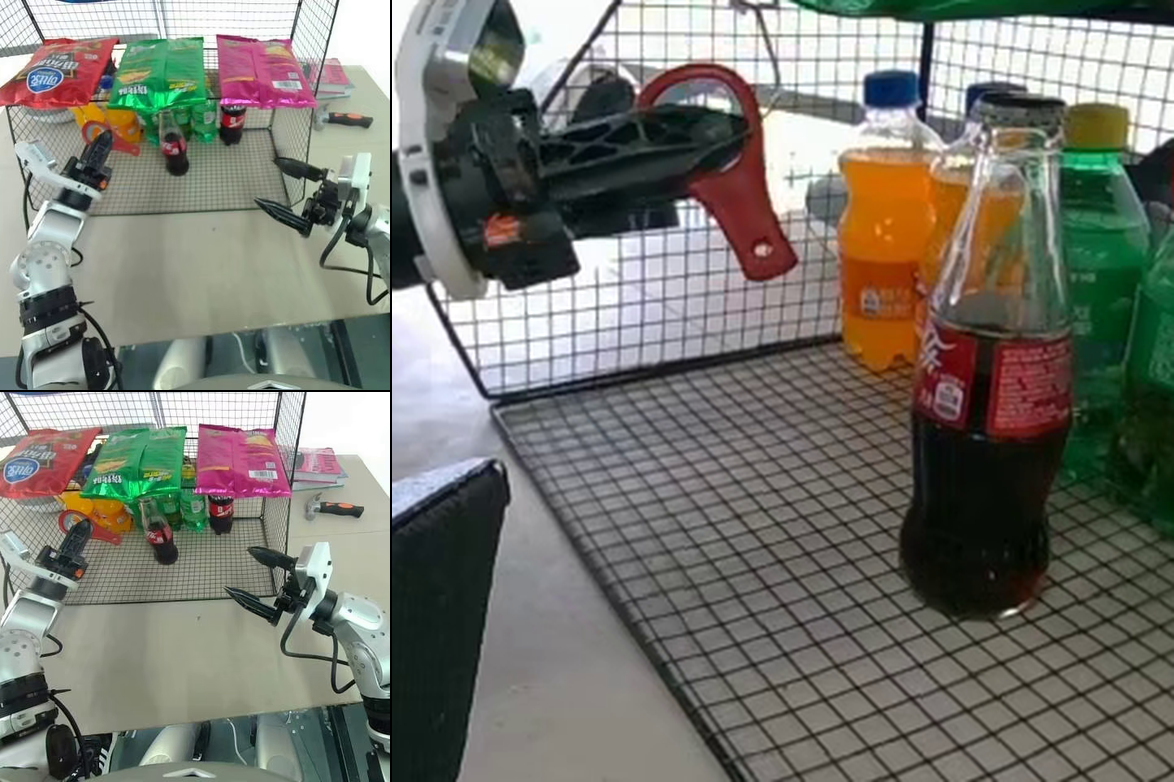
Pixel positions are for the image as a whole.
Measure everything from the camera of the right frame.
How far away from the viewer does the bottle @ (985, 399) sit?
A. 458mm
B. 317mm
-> B.
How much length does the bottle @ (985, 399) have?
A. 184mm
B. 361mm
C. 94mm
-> A.
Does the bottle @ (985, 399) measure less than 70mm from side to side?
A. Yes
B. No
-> A.
